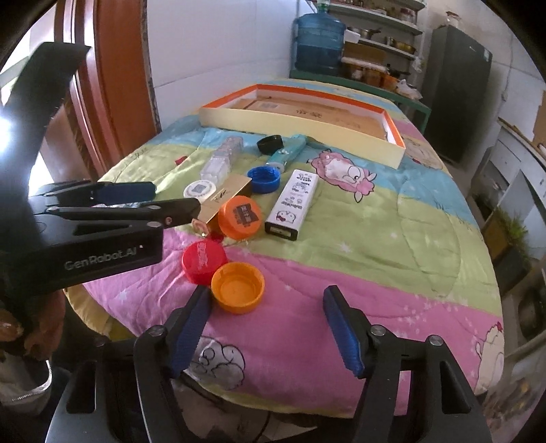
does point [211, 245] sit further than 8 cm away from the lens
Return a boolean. True
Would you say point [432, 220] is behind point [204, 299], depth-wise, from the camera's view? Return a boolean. True
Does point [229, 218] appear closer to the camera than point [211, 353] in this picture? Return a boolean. False
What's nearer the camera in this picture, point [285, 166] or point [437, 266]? Point [437, 266].
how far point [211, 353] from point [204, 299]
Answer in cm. Around 3.2 cm.
